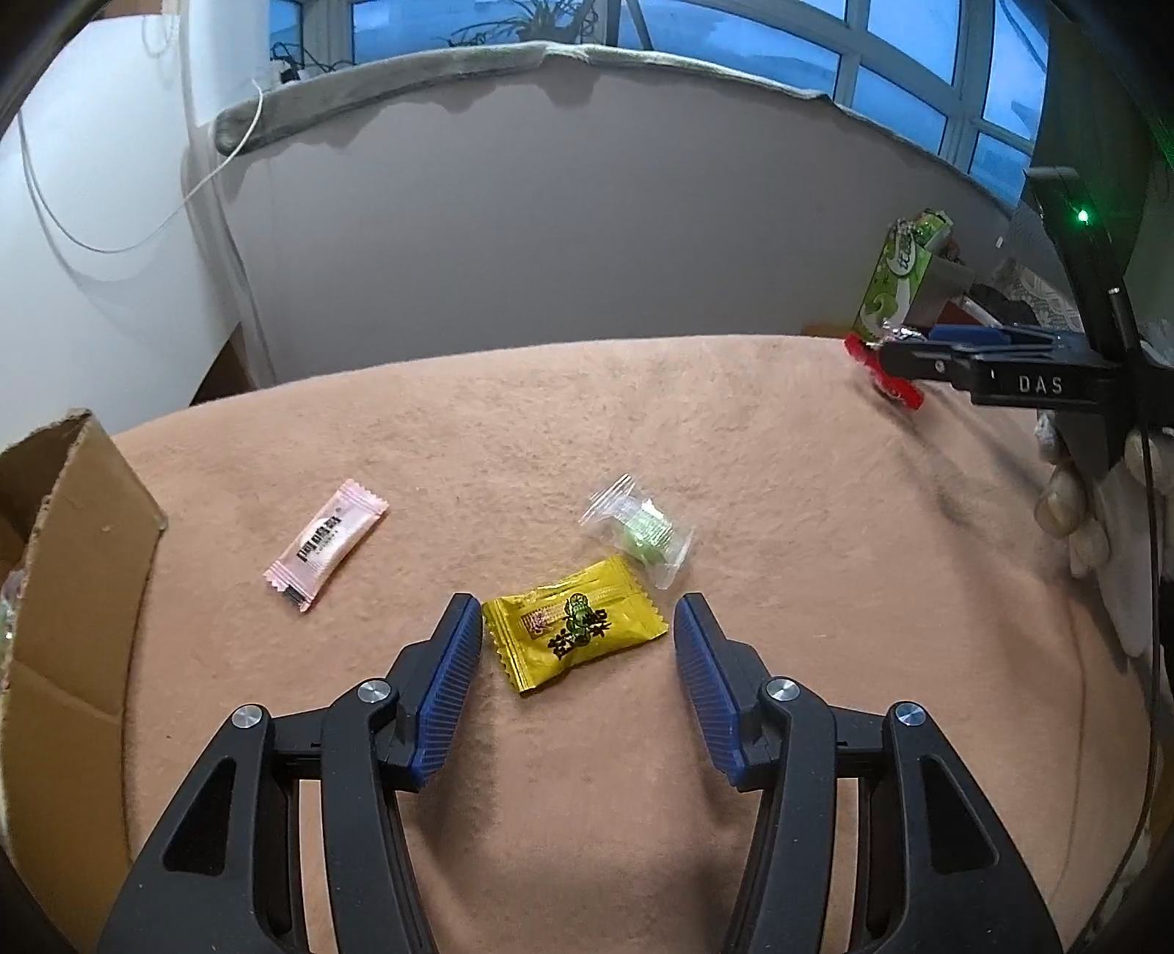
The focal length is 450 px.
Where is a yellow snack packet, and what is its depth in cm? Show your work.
Pixel: (564, 624)
Edge pixels: (558, 581), (590, 659)
Size in the image = sqrt((590 - 558)^2 + (659 - 581)^2) = 84 px
Actual size ≈ 2.4 cm
Depth = focal length * actual size / size in the image = 450 * 2.4 / 84 = 12.9 cm
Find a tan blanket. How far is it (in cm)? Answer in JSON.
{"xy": [874, 548], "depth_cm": 14.8}
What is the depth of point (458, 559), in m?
0.139
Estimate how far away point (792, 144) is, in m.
0.467
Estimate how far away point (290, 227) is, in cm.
43.0
